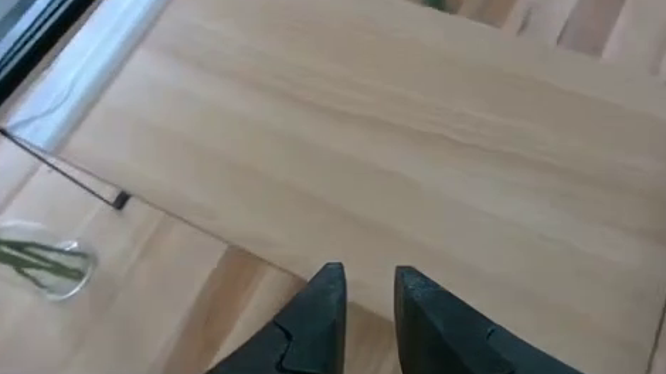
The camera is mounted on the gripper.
1. How far off is the spot at (95, 295) from whoever took this picture? Tell me briefly.
Maybe 40.6 centimetres.
2. The spot at (95, 295) is how far from the spot at (220, 230)? Tell me briefly.
Just about 22.0 centimetres.
3. How far does the spot at (505, 309) lie from the point of view of this shot? Answer in a sentence.
The camera is 22.8 centimetres from the spot at (505, 309).
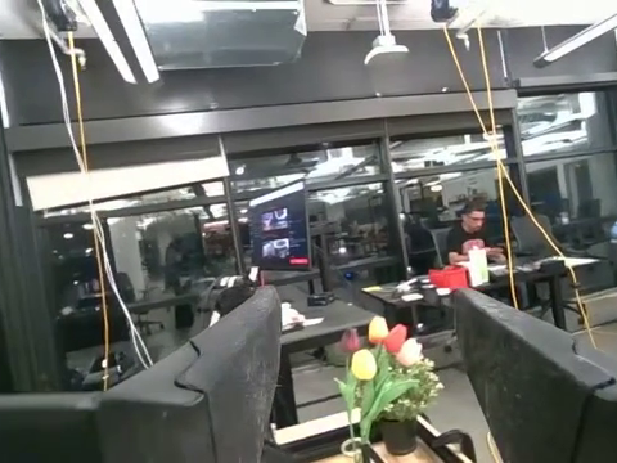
4. How far off is the spot at (107, 368) from whoever took this picture? Tell me briefly.
Maybe 344.4 centimetres.
5. The spot at (465, 107) is how far from the spot at (410, 94)? Tell me briefly.
Just about 54.2 centimetres.
6. How far does the spot at (122, 108) lie from the point of view of this shot? Answer in a sentence.
The camera is 330.1 centimetres from the spot at (122, 108).
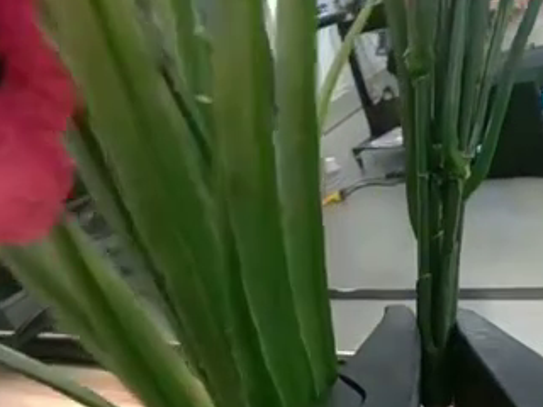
7. How far off is the spot at (380, 304) from whoever took this picture? Tell me briefly.
Maybe 204.0 centimetres.
8. The spot at (525, 250) is how far from the spot at (382, 189)? Tell me briefly.
Just about 127.1 centimetres.
9. How far does the spot at (450, 29) lie from the point of view of this shot? Answer in a sentence.
The camera is 8.8 centimetres from the spot at (450, 29).
